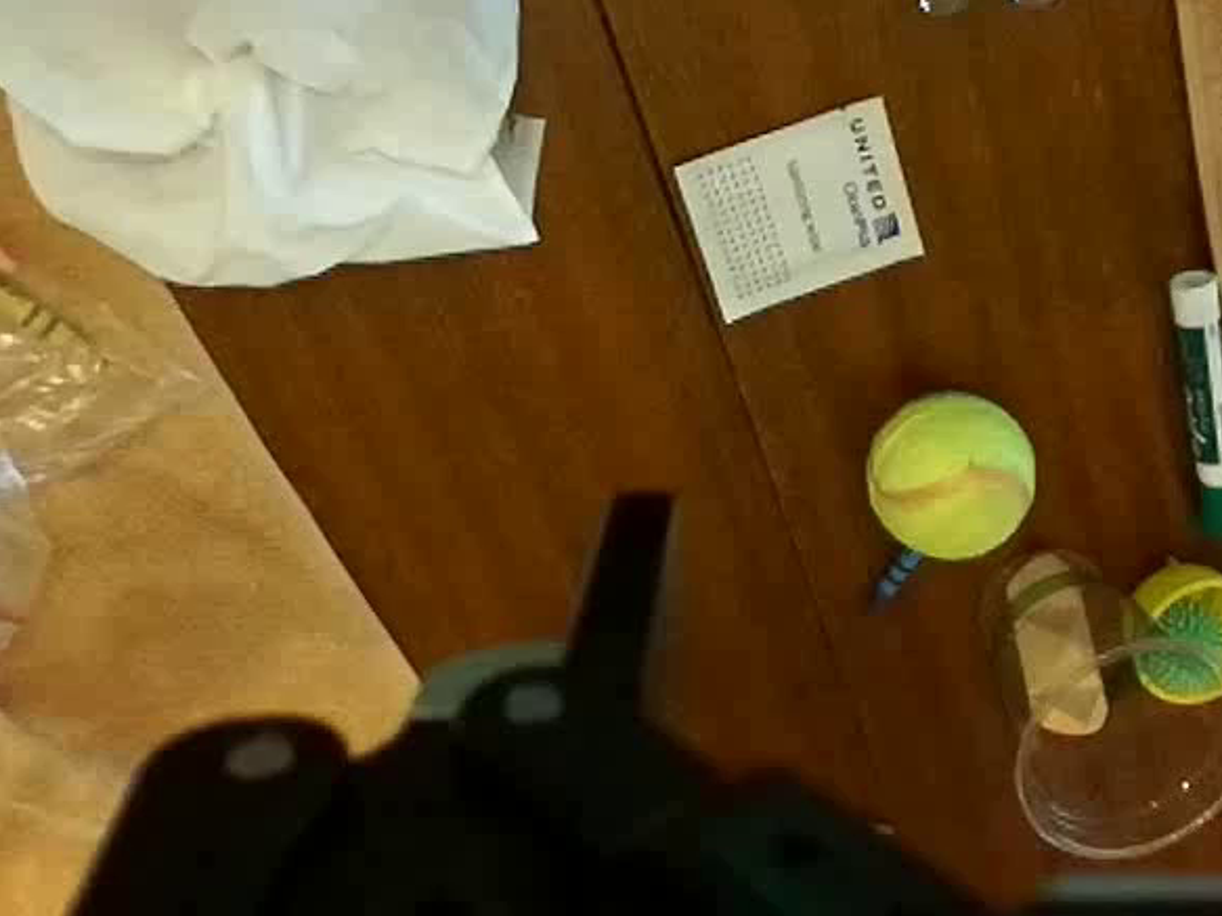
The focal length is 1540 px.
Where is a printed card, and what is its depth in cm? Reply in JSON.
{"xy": [801, 208], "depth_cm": 56.5}
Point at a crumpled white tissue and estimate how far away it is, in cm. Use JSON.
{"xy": [244, 72], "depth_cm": 48.6}
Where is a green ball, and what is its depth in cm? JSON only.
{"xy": [950, 474], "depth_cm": 56.2}
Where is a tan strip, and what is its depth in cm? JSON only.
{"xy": [1059, 646], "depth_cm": 60.4}
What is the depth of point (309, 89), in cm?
49.5
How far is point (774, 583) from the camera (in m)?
0.626
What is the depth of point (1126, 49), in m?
0.571
